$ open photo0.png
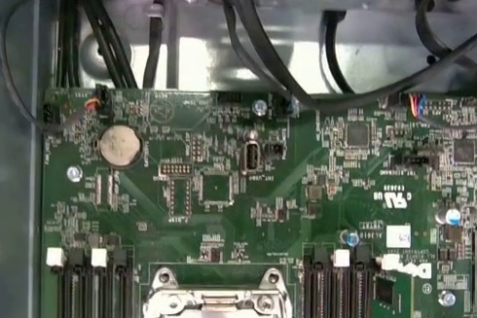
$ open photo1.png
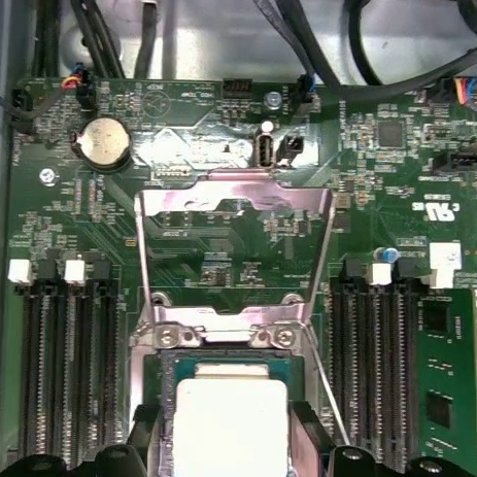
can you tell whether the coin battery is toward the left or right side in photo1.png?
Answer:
left
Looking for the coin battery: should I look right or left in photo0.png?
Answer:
left
